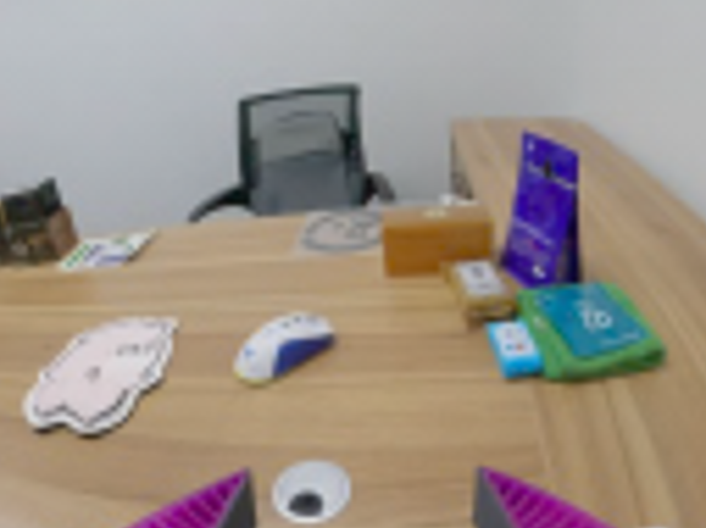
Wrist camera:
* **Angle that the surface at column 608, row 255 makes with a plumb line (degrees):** 90°
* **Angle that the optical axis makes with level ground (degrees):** 27°
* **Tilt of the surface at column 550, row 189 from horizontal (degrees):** 70°
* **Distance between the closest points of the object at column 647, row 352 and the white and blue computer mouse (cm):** 22.5 centimetres
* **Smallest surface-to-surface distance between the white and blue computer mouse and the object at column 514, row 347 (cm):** 19.1 centimetres
